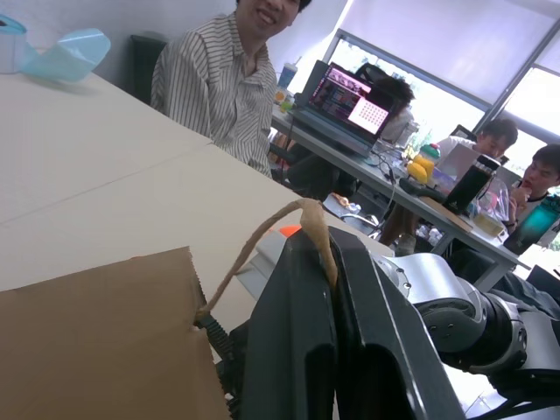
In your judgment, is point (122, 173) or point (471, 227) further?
point (471, 227)

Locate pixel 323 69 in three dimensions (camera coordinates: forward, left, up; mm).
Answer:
(1414, -181, 590)

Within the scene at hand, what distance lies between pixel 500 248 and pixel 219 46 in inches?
43.36

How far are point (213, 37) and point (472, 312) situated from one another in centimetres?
89.7

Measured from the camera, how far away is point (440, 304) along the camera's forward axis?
0.793 feet

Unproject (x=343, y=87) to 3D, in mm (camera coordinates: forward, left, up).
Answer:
(1399, -261, 512)

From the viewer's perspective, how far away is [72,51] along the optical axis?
0.602 metres

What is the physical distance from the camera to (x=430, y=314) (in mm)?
243

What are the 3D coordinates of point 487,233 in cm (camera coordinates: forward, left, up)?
(128.0, -78.0, -7.7)

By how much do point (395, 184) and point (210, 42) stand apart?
759mm

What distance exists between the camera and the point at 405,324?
0.205 ft

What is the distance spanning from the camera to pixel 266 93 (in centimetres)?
105.6

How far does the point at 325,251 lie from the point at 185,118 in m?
0.968

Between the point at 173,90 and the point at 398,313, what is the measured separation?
0.992 m

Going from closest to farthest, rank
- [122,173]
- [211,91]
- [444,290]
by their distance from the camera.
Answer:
[444,290] → [122,173] → [211,91]

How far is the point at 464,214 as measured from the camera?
1298mm

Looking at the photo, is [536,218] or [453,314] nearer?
[453,314]

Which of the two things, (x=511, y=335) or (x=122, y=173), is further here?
(x=122, y=173)

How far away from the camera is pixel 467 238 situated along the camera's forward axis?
3.811 feet

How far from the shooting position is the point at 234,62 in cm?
94.4

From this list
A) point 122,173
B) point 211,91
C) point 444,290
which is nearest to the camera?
point 444,290

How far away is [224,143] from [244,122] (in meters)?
0.090

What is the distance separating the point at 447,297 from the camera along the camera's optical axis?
0.241m
